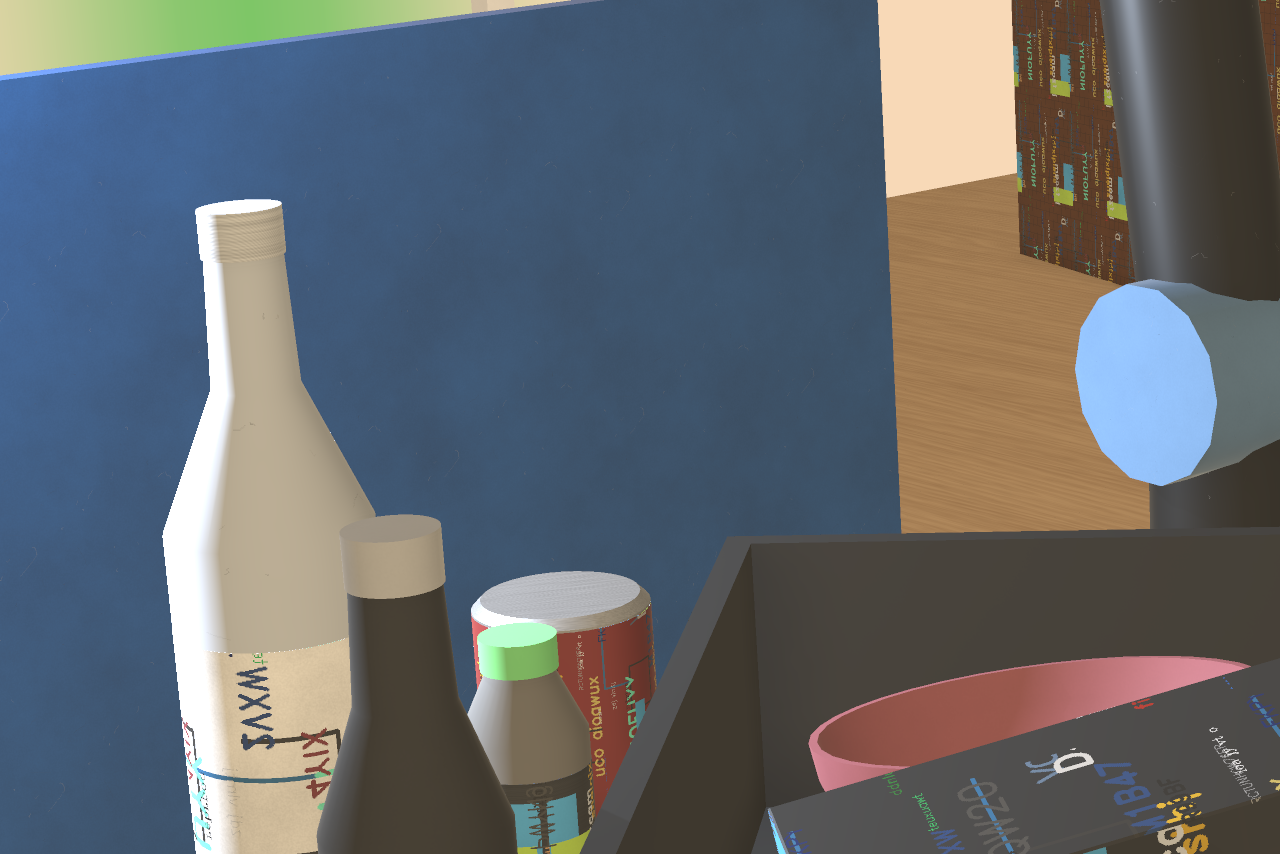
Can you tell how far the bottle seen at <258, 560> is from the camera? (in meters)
~1.02m
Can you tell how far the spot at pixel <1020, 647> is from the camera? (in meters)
~1.22m
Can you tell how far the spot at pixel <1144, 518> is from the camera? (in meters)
~4.17m
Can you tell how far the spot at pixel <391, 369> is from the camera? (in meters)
~1.53m
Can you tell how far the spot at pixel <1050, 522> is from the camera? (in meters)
~4.18m
